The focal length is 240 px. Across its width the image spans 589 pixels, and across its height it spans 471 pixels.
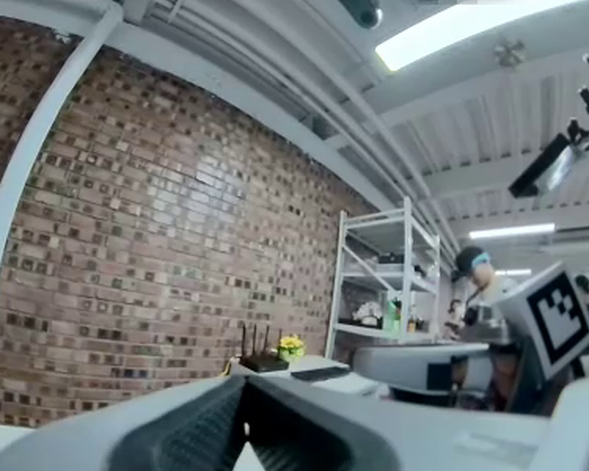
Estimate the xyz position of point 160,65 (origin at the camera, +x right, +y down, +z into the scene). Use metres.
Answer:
(-0.698, -1.020, 1.069)

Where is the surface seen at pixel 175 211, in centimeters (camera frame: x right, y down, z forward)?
(-58.7, -13.4, 107.0)

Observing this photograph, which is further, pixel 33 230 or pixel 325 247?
pixel 325 247

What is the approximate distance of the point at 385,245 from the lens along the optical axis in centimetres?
234.5

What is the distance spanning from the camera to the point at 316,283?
5.905 feet

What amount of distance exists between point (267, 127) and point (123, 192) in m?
1.119

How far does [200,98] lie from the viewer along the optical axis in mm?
1268

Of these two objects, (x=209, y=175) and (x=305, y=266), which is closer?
(x=209, y=175)

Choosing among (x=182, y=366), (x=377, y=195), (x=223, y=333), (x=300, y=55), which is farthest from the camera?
(x=377, y=195)

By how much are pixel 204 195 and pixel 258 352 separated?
3.226ft

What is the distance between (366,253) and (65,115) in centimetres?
253.6

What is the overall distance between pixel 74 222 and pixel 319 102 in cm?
179.4

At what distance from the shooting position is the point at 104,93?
2.780 ft

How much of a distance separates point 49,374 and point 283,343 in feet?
3.930

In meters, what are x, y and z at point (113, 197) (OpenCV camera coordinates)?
(-0.796, -0.198, 0.854)

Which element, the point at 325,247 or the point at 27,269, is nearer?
the point at 27,269

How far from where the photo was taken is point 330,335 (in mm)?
1789

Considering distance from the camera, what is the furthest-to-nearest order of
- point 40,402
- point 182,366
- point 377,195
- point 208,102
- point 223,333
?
point 377,195
point 208,102
point 223,333
point 182,366
point 40,402

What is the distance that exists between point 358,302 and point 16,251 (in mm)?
2458

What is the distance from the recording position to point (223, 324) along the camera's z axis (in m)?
1.184

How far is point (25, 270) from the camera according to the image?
0.530m

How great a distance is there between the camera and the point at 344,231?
2.069 metres

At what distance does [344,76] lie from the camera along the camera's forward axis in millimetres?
1805
